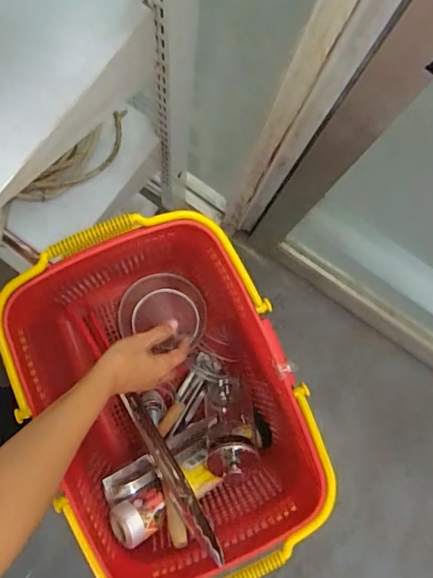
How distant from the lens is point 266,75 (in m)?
1.164

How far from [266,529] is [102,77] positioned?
0.548m

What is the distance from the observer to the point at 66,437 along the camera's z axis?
1.386 feet

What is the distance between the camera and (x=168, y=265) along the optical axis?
0.736 m

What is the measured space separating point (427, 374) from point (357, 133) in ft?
2.715

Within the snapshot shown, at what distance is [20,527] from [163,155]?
665 millimetres

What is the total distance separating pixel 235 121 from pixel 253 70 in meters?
0.128

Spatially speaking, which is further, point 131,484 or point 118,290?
point 118,290

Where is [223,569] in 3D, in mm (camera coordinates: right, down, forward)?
(1, 312, 533)

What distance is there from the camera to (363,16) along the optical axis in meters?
0.531

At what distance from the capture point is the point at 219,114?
1.215m

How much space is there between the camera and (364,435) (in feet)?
4.204

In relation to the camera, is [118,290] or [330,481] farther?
[118,290]

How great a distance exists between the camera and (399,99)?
58.4cm

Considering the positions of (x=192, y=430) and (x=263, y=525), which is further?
(x=192, y=430)

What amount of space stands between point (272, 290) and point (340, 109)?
708mm

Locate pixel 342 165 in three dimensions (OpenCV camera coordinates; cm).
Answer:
(18.8, -19.3, 75.6)

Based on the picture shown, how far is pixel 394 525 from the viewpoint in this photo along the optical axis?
4.035 ft

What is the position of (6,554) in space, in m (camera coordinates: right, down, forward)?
(-0.159, 0.197, 0.336)

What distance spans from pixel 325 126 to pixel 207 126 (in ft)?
1.900

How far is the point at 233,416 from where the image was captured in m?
0.716
